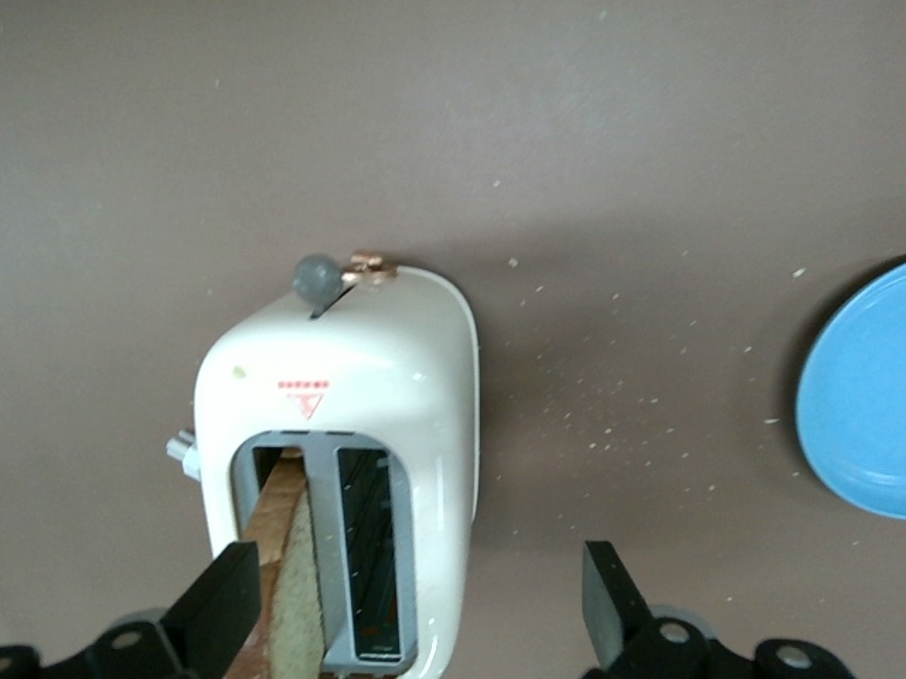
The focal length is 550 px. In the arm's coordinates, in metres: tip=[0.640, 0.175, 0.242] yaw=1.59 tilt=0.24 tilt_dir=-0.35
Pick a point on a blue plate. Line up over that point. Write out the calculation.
Blue plate: pixel (851, 402)
Where the gripper would land: (455, 404)
Offset right in the image ≈ 0.273 m
Offset up in the image ≈ -0.055 m
Image right, in the arm's axes = (cos(yaw), sin(yaw)) = (cos(1.59), sin(1.59)) = (-0.019, 1.000)
Image up, in the arm's axes = (-sin(yaw), cos(yaw)) = (-1.000, -0.019)
Move = offset right × image right + offset up × image up = 0.273 × (-0.019, 1.000) + (-0.055) × (-1.000, -0.019) = (0.050, 0.274) m
Target = tip + move = (0.640, 0.175) + (0.050, 0.274) = (0.690, 0.449) m
Distance to move = √(0.050² + 0.274²) = 0.279 m
Lined up already (within 0.02 m)? 0.279 ≥ 0.02, so no
